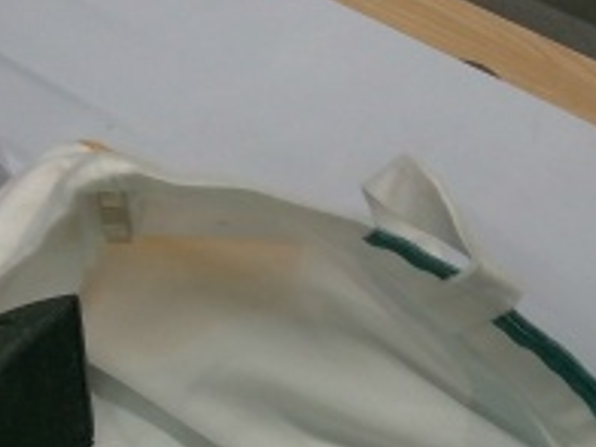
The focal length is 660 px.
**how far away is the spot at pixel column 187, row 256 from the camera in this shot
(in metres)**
0.247 m

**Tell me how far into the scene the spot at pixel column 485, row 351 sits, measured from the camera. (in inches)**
8.6 in

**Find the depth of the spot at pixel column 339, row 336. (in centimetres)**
23.5 cm

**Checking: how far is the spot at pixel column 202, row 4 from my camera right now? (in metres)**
0.431 m

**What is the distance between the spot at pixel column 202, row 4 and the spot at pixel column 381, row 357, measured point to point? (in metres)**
0.287 m

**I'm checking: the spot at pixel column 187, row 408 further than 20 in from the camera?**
Nope

